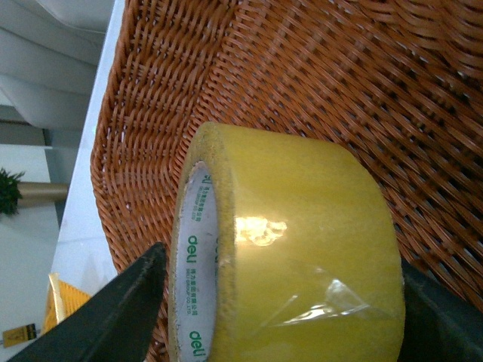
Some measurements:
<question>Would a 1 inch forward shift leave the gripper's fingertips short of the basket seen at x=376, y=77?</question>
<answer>Yes</answer>
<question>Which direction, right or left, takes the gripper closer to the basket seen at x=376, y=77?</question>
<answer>Right</answer>
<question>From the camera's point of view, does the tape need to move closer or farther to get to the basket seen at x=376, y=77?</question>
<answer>Farther</answer>
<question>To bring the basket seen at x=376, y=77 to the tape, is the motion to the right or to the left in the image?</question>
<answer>Left</answer>
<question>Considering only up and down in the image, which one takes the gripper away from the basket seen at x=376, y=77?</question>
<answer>Down</answer>
